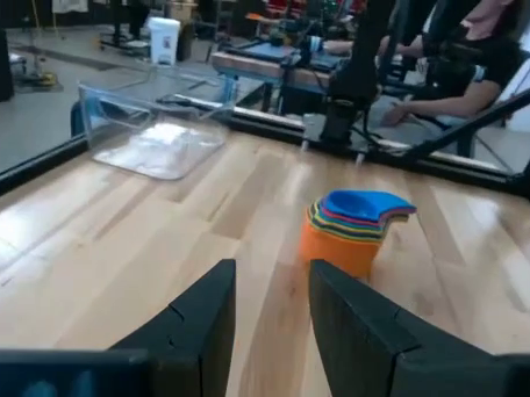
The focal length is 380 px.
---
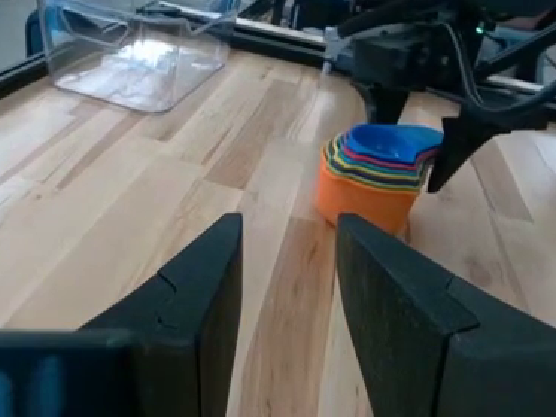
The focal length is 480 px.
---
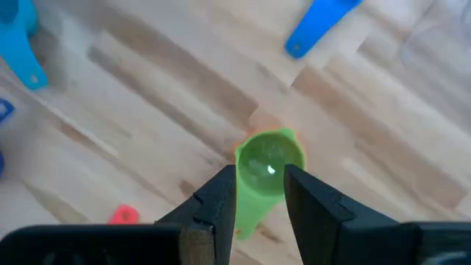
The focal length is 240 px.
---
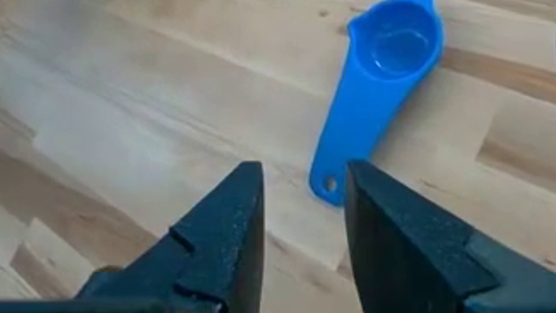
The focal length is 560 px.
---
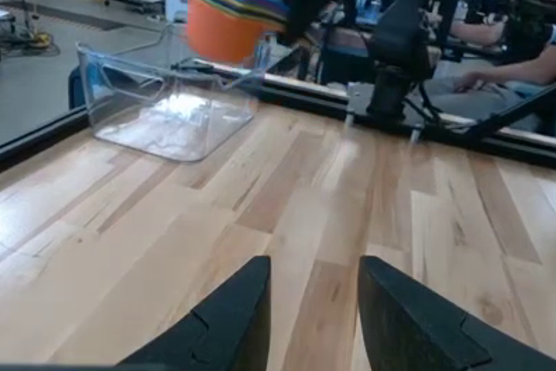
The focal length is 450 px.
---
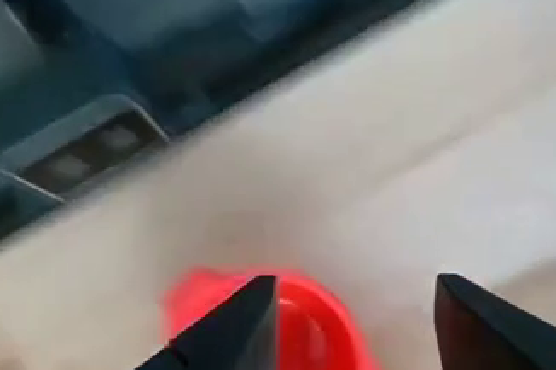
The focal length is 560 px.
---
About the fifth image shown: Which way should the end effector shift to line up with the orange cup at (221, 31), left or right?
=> left
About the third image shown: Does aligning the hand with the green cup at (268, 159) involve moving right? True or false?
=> true
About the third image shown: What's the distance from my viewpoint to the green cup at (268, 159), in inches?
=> 11.5
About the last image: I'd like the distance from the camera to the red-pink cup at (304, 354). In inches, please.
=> 7.1
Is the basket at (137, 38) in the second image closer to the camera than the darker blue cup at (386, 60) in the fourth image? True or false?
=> false
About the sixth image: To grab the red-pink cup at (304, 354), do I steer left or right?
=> left
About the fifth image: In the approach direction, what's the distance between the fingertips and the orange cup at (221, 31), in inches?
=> 14.0
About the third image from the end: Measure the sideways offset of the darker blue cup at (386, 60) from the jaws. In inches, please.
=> 2.6 right
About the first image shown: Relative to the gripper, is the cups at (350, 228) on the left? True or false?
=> false
